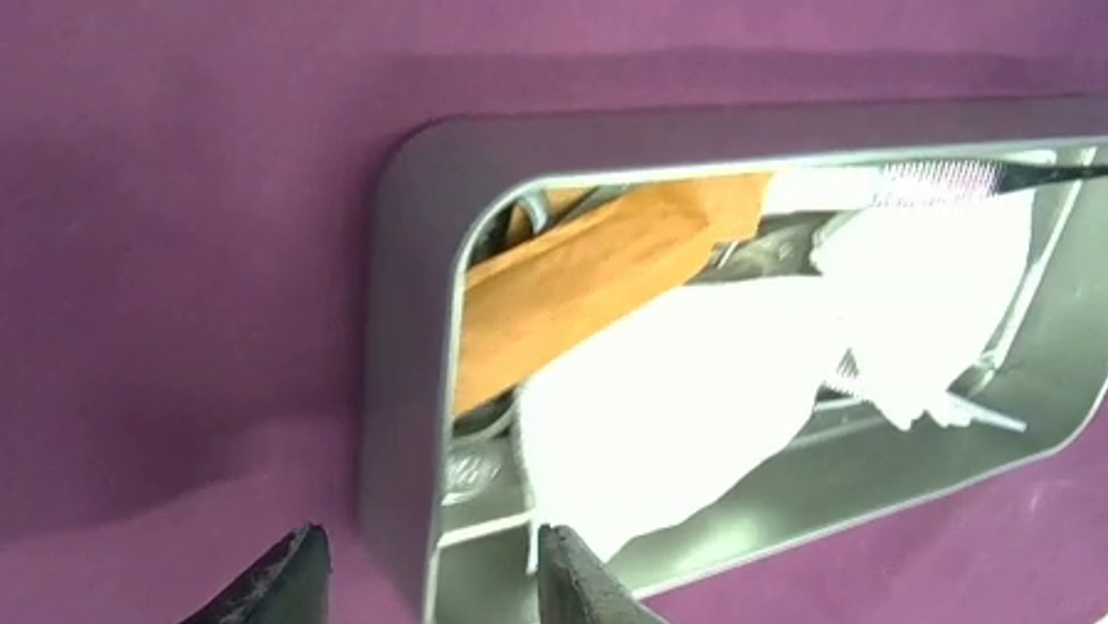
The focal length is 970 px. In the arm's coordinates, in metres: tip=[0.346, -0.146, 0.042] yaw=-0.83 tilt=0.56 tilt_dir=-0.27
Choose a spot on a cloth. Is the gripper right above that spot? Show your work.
Cloth: at (57, 62)
Going straight down, the gripper lands at: (422, 521)
Offset right in the image ≈ -0.036 m
Offset up in the image ≈ 0.068 m
Image right, in the arm's axes = (cos(yaw), sin(yaw)) = (cos(-0.83), sin(-0.83)) = (0.675, -0.738)
Image up, in the arm's axes = (-sin(yaw), cos(yaw)) = (0.738, 0.675)
Move = offset right · image right + offset up · image up = -0.036 · (0.675, -0.738) + 0.068 · (0.738, 0.675) = (0.026, 0.072) m
New position = tip + move = (0.346, -0.146) + (0.026, 0.072) = (0.372, -0.074) m
Distance to move = √(0.026² + 0.072²) = 0.077 m
Lined up (within 0.02 m)? 0.077 ≥ 0.02, so no
